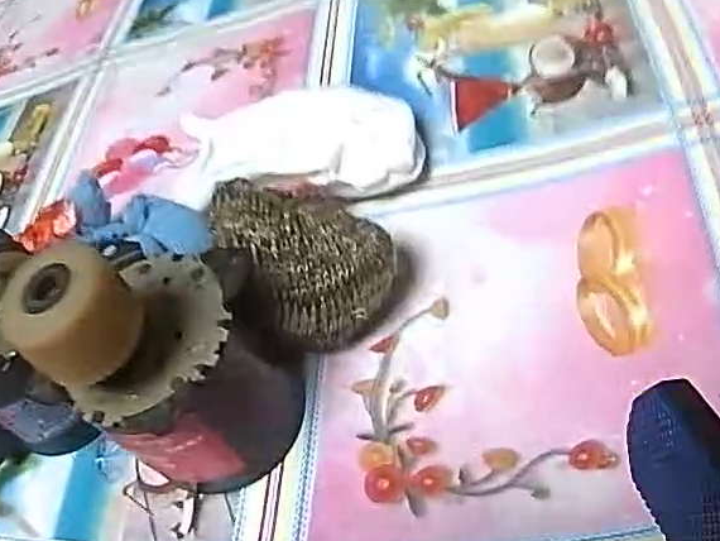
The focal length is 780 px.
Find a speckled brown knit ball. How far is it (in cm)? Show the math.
Position in the image: (322, 277)
Endpoints: (279, 342), (312, 198)
Span in pixels = sqrt((312 - 279)**2 + (342 - 198)**2) = 148 px
Actual span ~ 5.0 cm
Distance = focal length * actual span / span in pixels = 780 * 5.0 / 148 = 26.4 cm
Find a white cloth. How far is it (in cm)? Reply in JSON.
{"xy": [336, 139], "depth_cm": 32.0}
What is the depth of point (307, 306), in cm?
25.5
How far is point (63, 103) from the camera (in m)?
0.461
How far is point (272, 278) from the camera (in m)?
0.254
